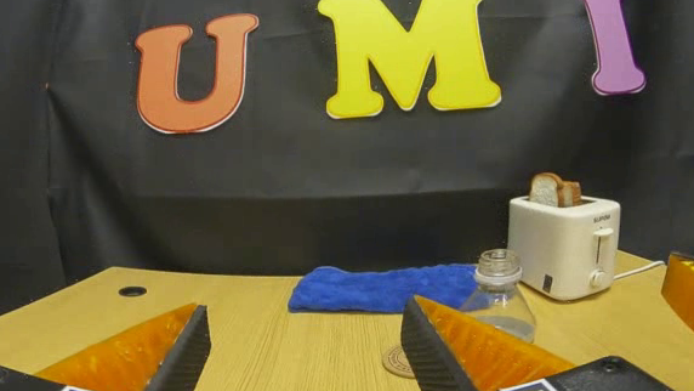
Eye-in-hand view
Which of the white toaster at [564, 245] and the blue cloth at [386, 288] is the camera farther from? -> The blue cloth
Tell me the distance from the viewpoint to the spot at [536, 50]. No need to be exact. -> 24 inches
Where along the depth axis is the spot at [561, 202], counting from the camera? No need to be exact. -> 20 inches
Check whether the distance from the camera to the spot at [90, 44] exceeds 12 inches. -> Yes
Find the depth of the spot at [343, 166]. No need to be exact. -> 27 inches
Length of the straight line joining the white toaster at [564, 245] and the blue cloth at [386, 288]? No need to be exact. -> 11 inches
